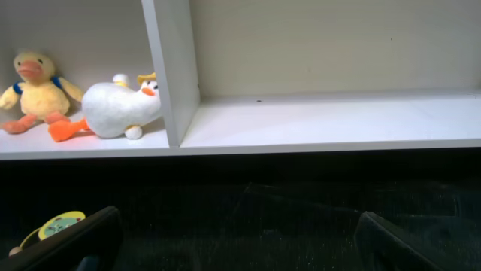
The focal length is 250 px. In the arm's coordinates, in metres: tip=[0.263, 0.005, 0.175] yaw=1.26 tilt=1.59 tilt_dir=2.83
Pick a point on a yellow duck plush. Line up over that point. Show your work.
Yellow duck plush: pixel (43, 102)
Spot straight below the gripper: below the picture
Gap right in the picture ≈ -0.316 m
Gap up in the picture ≈ 0.287 m
Picture right, in the arm's axes = (cos(yaw), sin(yaw)) = (cos(1.26), sin(1.26)) = (0.306, 0.952)
Picture up, in the arm's axes = (-sin(yaw), cos(yaw)) = (-0.952, 0.306)
Move = gap right * picture right + gap up * picture up = -0.316 * (0.306, 0.952) + 0.287 * (-0.952, 0.306) = (-0.370, -0.213) m
New position = tip + move = (0.263, 0.005) + (-0.370, -0.213) = (-0.107, -0.208) m
Length of the move = sqrt((-0.370)^2 + (-0.213)^2) = 0.427 m
Lined up before the move (within 0.02 m)? 0.427 >= 0.02, so no
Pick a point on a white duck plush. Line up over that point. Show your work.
White duck plush: pixel (119, 109)
Spot straight below the gripper: below the picture
Gap right in the picture ≈ -0.165 m
Gap up in the picture ≈ 0.227 m
Picture right, in the arm's axes = (cos(yaw), sin(yaw)) = (cos(1.26), sin(1.26)) = (0.306, 0.952)
Picture up, in the arm's axes = (-sin(yaw), cos(yaw)) = (-0.952, 0.306)
Move = gap right * picture right + gap up * picture up = -0.165 * (0.306, 0.952) + 0.227 * (-0.952, 0.306) = (-0.267, -0.088) m
New position = tip + move = (0.263, 0.005) + (-0.267, -0.088) = (-0.004, -0.083) m
Length of the move = sqrt((-0.267)^2 + (-0.088)^2) = 0.281 m
Lined up before the move (within 0.02 m)? 0.281 >= 0.02, so no
